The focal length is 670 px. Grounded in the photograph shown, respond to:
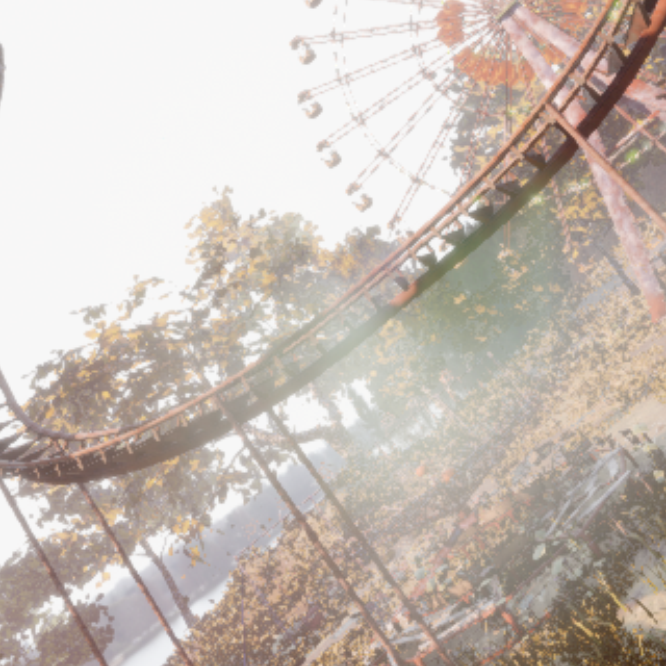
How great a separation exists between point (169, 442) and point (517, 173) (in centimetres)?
5871

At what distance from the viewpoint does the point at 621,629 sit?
1517cm

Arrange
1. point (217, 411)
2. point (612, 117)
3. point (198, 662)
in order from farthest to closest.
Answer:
1. point (612, 117)
2. point (198, 662)
3. point (217, 411)

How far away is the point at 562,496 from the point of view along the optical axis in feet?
81.3

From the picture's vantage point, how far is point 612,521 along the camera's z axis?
2156cm

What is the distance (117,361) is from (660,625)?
130 ft

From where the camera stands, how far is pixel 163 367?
47.2 metres

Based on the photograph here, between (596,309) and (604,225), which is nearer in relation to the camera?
(604,225)

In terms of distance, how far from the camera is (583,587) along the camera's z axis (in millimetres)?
18697

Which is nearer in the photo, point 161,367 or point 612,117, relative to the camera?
point 161,367

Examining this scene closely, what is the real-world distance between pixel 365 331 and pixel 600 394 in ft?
97.2

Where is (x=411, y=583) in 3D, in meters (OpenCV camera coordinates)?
(3.58, 11.46, 32.94)

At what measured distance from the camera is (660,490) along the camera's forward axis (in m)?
20.9

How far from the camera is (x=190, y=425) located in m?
16.9

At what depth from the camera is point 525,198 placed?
15244 millimetres

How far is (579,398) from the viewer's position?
46.8 m

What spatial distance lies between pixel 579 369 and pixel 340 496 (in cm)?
2199

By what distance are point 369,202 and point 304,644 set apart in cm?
3935

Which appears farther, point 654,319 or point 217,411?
point 654,319

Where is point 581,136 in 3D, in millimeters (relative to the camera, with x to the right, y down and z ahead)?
(5103, -4127, 13457)

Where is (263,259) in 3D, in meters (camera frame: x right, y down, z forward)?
(-6.85, -7.52, 63.73)

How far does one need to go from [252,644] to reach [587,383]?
29822 millimetres

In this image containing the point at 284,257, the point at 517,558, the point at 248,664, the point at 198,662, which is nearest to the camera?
the point at 517,558
